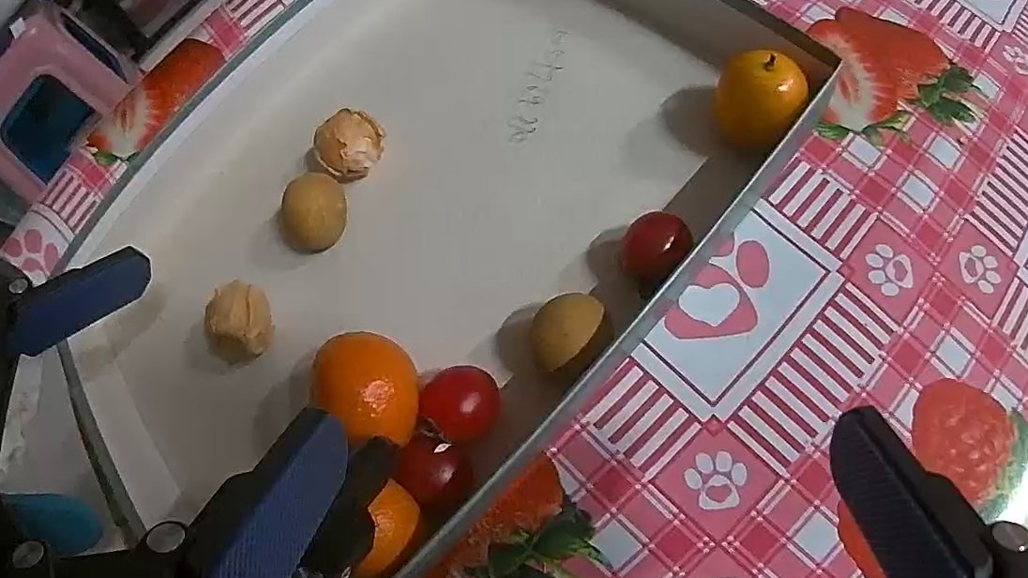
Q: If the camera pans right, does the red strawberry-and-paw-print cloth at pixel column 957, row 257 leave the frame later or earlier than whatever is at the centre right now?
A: Later
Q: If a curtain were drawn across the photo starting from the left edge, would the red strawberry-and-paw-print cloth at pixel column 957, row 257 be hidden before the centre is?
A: No
